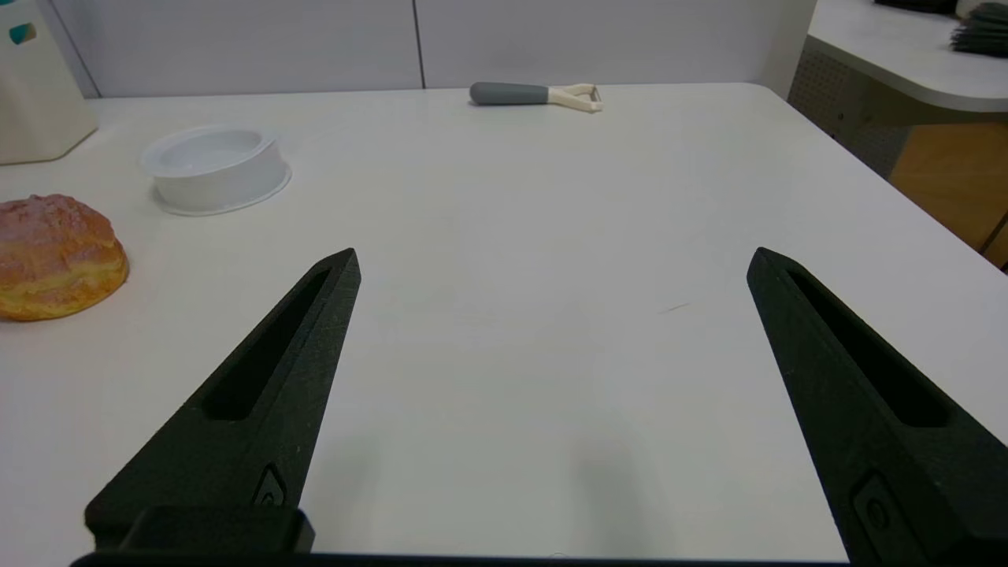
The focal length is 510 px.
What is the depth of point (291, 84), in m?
0.62
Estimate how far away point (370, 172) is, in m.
0.45
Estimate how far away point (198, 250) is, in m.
0.35
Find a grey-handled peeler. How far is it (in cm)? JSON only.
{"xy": [531, 94], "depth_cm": 55.7}
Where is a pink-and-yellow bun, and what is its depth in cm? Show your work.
Position in the image: (55, 256)
Edges: (64, 195), (64, 316)
Span in the image = 316 - 195 = 121 px
True span: about 7.2 cm
Distance = focal length * true span / span in the image = 510 * 7.2 / 121 = 30.3 cm
